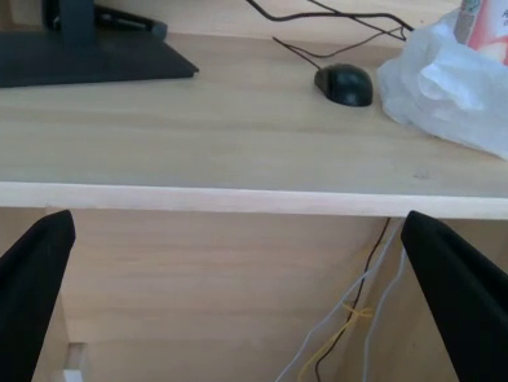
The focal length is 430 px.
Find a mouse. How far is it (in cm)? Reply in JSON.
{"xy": [341, 79], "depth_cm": 45.2}
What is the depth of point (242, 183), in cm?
28.1
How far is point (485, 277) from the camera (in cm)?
10.3
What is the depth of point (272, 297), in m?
1.00
